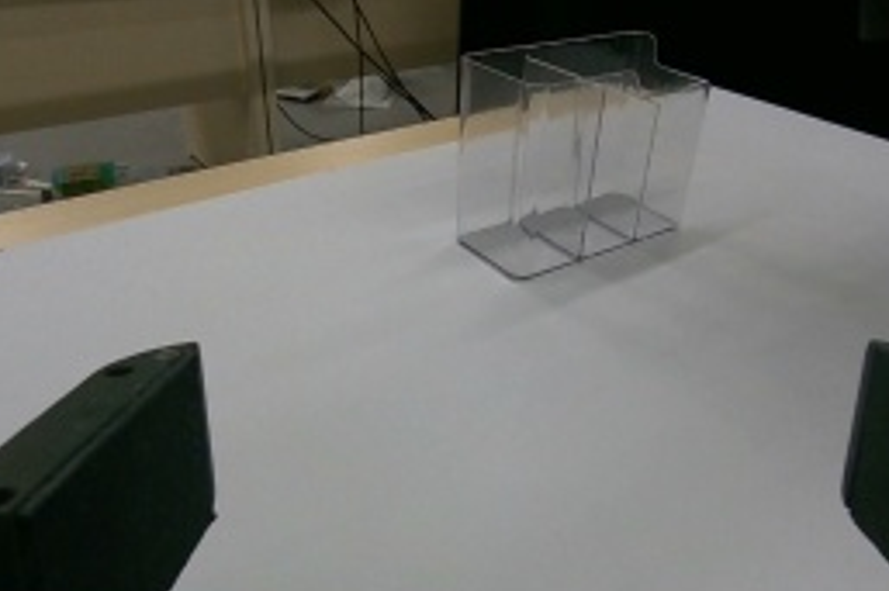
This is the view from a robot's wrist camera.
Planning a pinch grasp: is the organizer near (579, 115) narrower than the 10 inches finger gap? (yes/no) Yes.
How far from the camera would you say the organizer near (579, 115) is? About 35.9 centimetres.
